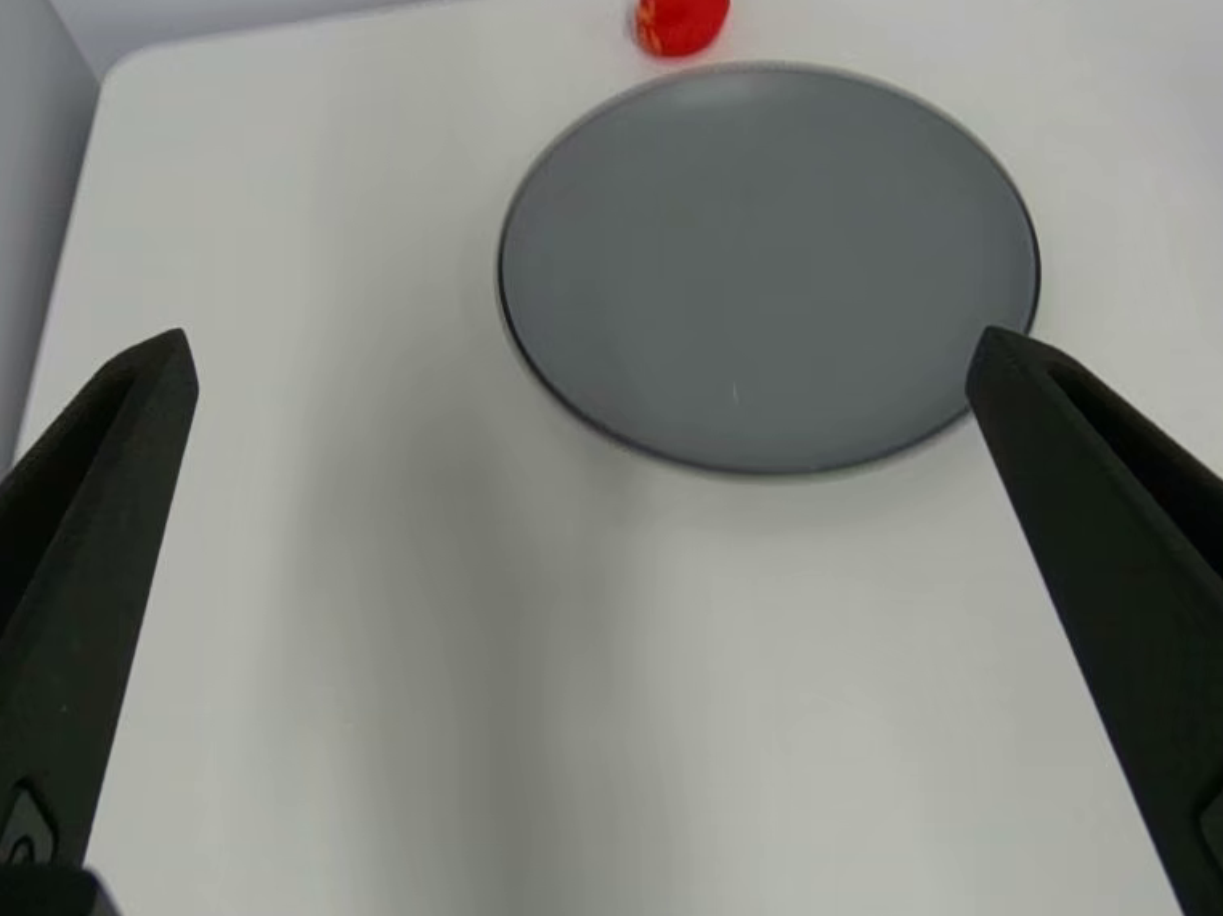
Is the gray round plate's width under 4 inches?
nope
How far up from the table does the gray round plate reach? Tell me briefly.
As it sits, the gray round plate is 0.8 inches tall.
